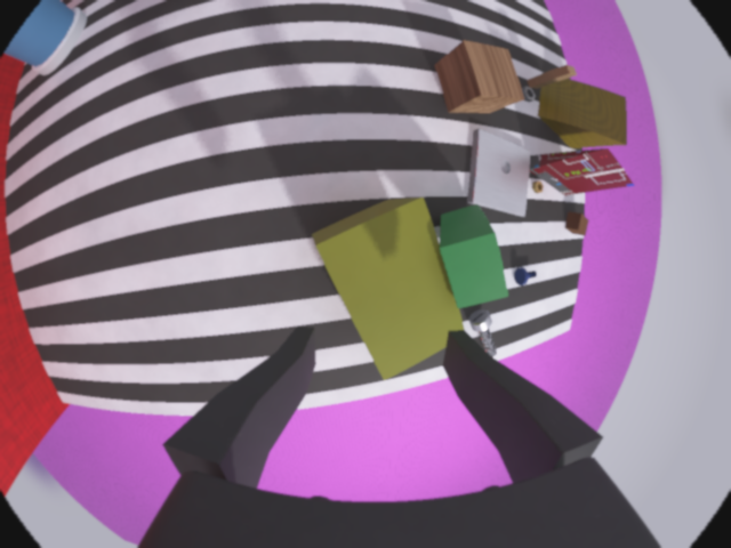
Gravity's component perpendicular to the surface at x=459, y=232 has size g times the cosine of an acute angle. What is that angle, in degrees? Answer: 90
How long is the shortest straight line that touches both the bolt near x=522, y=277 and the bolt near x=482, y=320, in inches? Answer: 1.9
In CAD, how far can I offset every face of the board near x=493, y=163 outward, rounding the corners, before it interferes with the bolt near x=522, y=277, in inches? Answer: 2.1
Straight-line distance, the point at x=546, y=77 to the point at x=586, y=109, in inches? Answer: 2.5
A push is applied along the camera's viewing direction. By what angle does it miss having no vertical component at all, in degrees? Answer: 70
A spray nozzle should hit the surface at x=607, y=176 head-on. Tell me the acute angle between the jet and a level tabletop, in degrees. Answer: 10
